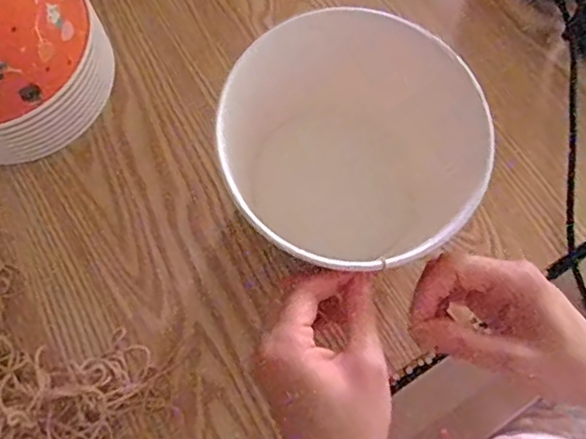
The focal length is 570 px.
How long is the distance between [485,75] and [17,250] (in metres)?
0.416

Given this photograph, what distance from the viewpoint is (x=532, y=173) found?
18.72 inches

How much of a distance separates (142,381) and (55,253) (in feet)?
0.386

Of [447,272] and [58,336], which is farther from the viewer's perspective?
[58,336]

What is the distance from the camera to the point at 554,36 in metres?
0.499

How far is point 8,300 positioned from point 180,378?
0.452 feet

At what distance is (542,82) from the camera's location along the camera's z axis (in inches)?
19.58

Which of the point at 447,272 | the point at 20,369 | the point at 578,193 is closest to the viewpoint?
the point at 447,272

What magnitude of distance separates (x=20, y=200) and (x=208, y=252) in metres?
0.157

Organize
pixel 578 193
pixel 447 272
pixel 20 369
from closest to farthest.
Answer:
pixel 447 272 → pixel 20 369 → pixel 578 193

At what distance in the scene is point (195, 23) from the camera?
0.507m

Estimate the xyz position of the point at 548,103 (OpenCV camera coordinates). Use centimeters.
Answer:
(22.0, -10.2, 49.0)

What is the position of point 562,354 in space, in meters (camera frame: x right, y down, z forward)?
(0.144, 0.070, 0.325)

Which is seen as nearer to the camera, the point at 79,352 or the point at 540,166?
the point at 79,352

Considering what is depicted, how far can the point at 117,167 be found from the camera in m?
0.469

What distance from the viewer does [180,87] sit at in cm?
48.9

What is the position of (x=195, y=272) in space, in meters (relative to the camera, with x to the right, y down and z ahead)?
(-0.075, 0.038, 0.449)

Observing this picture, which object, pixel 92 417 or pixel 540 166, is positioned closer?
pixel 92 417

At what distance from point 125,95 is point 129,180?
0.078m

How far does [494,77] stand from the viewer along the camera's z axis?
1.647 ft

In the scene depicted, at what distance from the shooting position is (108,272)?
447 mm

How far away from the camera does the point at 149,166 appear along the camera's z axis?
1.542 ft

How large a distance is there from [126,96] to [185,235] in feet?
0.445
